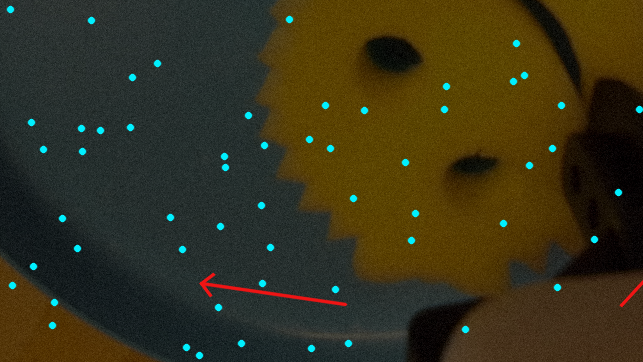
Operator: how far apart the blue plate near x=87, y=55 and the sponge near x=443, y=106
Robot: about 0.113 m
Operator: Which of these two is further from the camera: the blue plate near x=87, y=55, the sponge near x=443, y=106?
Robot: the blue plate
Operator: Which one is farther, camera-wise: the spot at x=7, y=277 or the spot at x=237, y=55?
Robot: the spot at x=7, y=277
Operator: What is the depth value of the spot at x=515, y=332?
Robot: about 0.073 m
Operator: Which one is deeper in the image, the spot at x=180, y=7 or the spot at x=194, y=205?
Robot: the spot at x=194, y=205
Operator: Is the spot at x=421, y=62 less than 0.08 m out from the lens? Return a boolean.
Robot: false
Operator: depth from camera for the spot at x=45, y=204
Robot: about 0.234 m
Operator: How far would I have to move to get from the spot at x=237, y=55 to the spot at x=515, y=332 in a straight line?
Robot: about 0.142 m
